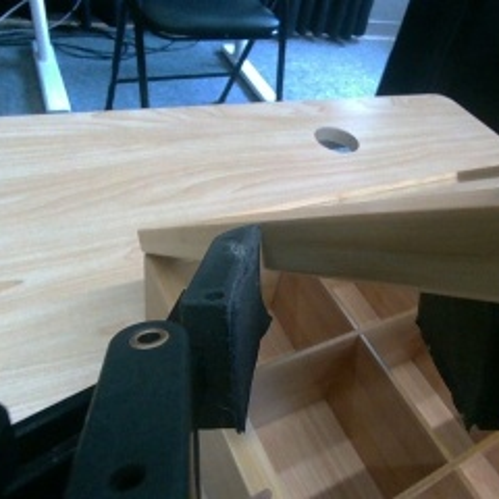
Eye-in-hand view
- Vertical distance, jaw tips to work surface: 164 mm
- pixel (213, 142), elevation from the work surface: 0 mm
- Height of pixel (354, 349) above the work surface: 63 mm
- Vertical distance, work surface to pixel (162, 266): 72 mm
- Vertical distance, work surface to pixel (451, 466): 72 mm
